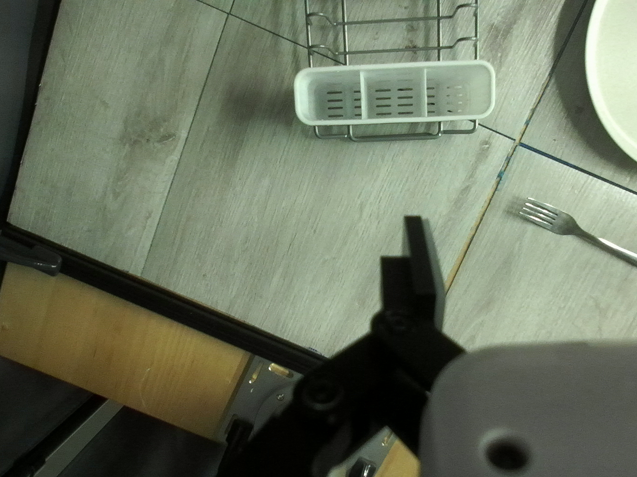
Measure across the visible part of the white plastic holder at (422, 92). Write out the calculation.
True size ≈ 15.8 cm
Edge pixels: (294, 97), (494, 88)
Size in the image = √((494 - 294)² + (97 - 88)²) = 200 px
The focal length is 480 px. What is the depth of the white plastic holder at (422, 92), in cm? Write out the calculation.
Distance from the camera = focal length × true size / size in the image = 480 × 15.8 / 200 = 37.9 cm
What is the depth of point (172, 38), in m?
0.47
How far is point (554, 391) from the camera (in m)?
0.07
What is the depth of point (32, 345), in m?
0.56
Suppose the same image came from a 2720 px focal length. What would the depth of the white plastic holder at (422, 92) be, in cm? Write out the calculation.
Distance from the camera = focal length × true size / size in the image = 2720 × 15.8 / 200 = 214.9 cm
